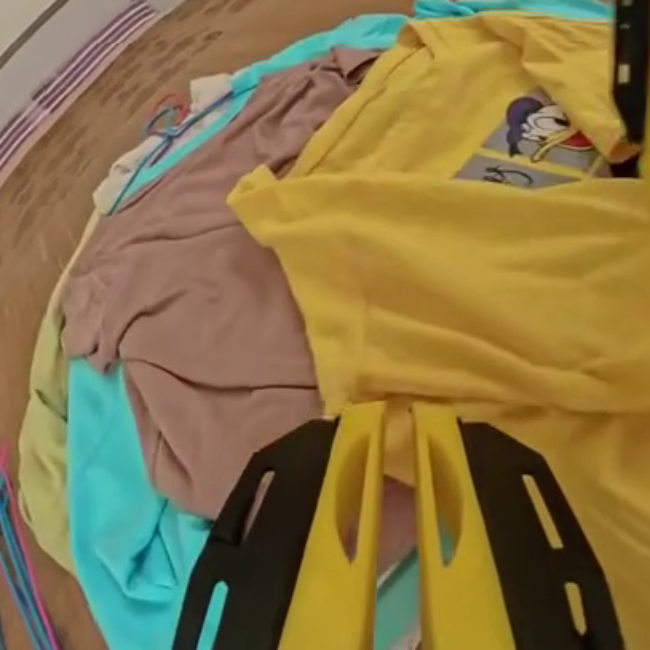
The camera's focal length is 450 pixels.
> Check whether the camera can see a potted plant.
no
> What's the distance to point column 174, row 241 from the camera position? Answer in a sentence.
I'd estimate 0.471 m.
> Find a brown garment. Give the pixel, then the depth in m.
column 195, row 305, 0.391 m
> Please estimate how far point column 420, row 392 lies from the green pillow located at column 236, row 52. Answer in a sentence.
There isn't a green pillow in this view.
